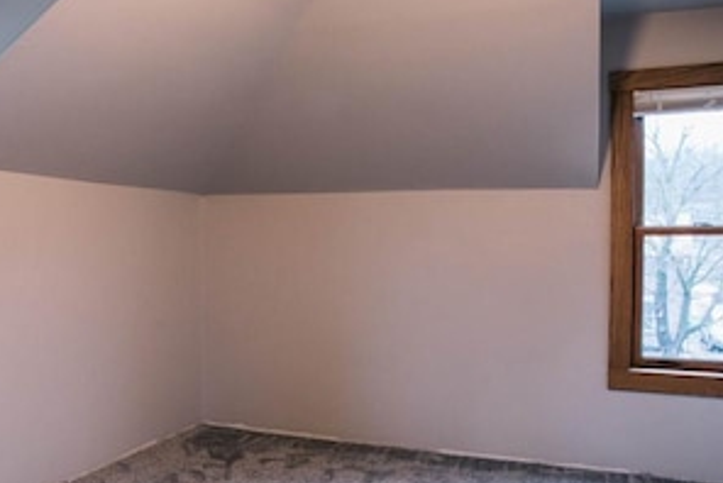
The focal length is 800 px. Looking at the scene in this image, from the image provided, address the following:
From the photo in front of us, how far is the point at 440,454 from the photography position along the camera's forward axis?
183 inches

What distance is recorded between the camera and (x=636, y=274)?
4529 mm

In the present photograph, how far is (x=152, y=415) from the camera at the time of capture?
456cm

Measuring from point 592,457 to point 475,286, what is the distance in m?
1.09

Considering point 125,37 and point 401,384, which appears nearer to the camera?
point 125,37

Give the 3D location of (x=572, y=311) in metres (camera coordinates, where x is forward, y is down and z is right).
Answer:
(4.58, 0.38, 1.09)

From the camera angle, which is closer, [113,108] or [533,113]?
[113,108]

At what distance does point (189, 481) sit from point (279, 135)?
194cm

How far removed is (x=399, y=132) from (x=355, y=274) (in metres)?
0.96

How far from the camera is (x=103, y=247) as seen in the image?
410 centimetres

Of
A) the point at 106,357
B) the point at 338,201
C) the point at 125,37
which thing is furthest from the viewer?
the point at 338,201

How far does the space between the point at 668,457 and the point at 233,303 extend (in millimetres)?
2556

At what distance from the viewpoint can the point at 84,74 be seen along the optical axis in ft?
10.1

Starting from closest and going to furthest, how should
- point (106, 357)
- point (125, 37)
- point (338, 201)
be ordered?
point (125, 37) < point (106, 357) < point (338, 201)

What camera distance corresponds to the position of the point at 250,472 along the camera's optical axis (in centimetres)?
413

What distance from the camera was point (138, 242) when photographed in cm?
442

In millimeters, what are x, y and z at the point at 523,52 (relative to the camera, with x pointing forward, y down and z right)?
(3846, -842, 693)

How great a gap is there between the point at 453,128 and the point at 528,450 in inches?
71.8

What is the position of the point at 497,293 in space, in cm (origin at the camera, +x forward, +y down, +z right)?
(467, 30, 72)

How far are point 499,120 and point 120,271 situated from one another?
212 cm

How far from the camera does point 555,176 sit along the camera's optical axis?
4500 millimetres

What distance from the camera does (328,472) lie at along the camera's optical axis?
4212 millimetres

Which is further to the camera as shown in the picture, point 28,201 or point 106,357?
point 106,357
